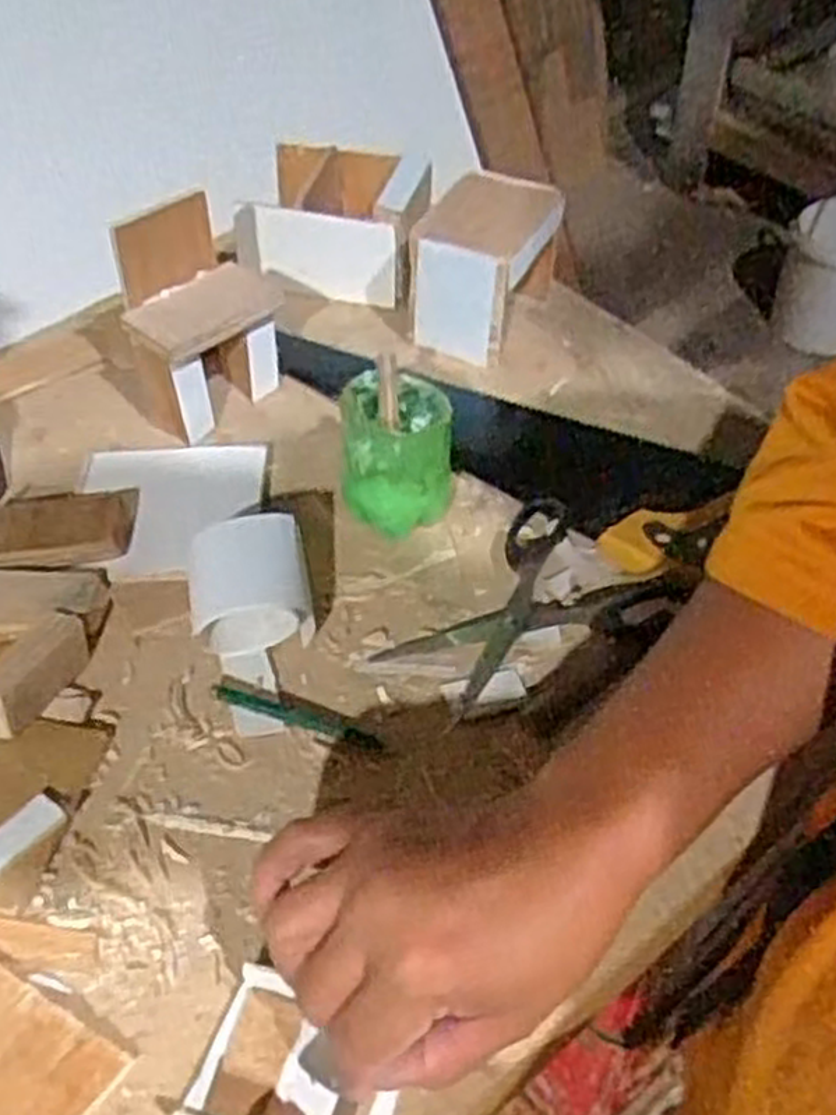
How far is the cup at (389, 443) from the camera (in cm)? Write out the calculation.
Edge pixels: (388, 366), (390, 540)
True span ≈ 9.0 cm
Span in the image = √((390 - 388)² + (540 - 366)²) = 174 px
Focal length ≈ 1070 px
Depth = focal length · true span / span in the image = 1070 · 9.0 / 174 = 55.3 cm
